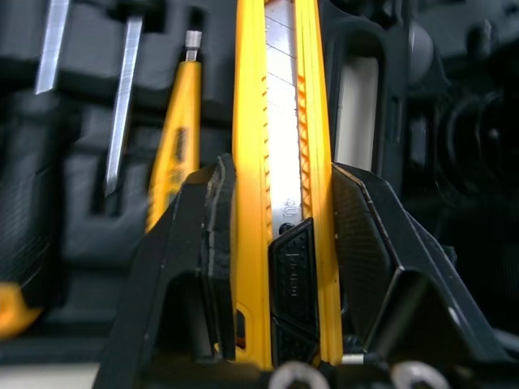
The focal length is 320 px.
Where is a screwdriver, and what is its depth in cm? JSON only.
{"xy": [177, 158], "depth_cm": 11.3}
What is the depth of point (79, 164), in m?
0.108
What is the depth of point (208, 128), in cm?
11.8
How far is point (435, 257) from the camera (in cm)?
6.1
